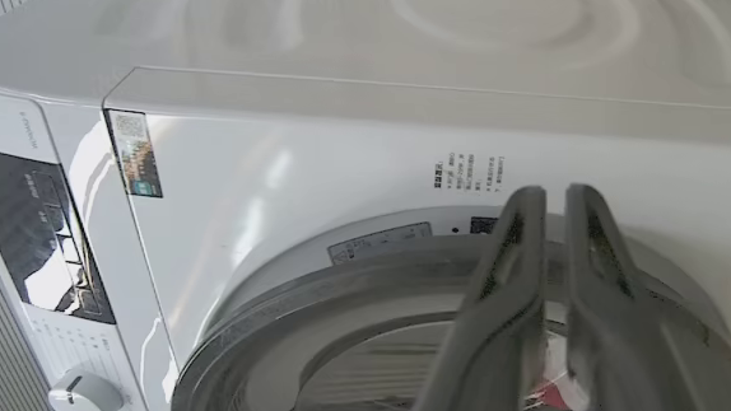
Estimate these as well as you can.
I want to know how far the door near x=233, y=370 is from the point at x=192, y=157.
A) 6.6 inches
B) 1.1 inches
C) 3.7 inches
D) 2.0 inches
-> A) 6.6 inches
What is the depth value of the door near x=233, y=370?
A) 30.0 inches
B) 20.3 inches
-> B) 20.3 inches
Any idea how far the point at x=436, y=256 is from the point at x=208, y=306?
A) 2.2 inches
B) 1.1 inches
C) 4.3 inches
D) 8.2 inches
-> D) 8.2 inches
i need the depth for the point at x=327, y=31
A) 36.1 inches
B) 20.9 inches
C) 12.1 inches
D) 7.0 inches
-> B) 20.9 inches
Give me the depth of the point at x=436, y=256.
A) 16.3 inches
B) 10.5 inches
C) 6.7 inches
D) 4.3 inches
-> A) 16.3 inches
